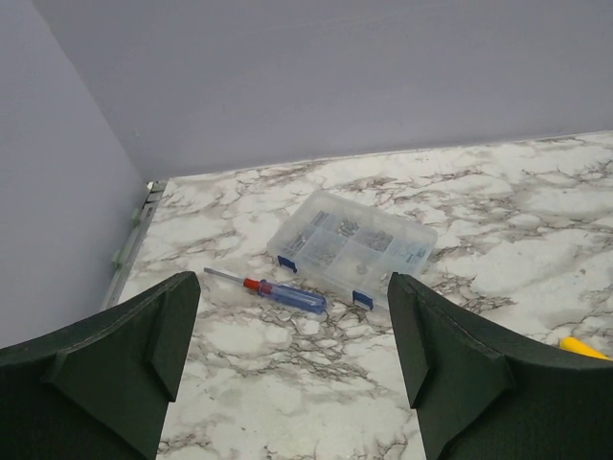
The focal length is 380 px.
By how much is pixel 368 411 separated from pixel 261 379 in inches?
5.06

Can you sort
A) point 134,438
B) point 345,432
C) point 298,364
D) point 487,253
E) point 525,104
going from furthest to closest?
point 525,104 → point 487,253 → point 298,364 → point 345,432 → point 134,438

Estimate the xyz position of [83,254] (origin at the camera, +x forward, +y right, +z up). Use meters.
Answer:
(0.581, -0.353, -0.031)

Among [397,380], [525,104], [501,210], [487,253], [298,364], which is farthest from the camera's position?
[525,104]

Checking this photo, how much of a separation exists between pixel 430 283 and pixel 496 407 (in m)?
0.45

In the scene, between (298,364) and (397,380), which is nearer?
(397,380)

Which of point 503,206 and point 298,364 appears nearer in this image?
point 298,364

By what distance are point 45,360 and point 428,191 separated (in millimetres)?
610

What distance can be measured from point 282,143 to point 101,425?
25.97 inches

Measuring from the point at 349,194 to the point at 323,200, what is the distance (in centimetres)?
8.0

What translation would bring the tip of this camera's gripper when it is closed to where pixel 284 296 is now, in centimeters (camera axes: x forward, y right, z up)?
(35.3, -2.6, -6.4)

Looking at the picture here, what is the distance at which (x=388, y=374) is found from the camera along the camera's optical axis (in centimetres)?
42.8

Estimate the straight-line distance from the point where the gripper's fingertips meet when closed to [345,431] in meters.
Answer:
0.31

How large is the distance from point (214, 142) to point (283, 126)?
136mm

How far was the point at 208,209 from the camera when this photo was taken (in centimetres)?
66.6

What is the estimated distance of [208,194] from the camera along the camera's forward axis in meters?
0.70

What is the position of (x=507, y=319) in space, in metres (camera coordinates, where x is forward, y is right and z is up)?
(0.450, 0.238, -0.102)

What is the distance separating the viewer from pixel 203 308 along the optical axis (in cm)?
52.6

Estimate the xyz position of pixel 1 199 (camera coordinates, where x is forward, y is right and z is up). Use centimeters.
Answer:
(45.2, -37.6, 4.2)

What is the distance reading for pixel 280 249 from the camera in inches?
20.54

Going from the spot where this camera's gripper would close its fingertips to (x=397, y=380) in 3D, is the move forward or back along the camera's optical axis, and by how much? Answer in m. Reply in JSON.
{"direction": "forward", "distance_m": 0.272}

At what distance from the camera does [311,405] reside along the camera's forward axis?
417mm

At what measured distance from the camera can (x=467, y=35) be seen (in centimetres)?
55.5

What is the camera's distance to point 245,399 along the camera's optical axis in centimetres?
43.3

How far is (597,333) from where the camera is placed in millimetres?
424

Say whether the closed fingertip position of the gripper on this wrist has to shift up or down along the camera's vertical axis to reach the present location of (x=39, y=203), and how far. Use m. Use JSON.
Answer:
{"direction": "up", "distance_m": 0.061}

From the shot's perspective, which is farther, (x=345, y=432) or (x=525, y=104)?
(x=525, y=104)
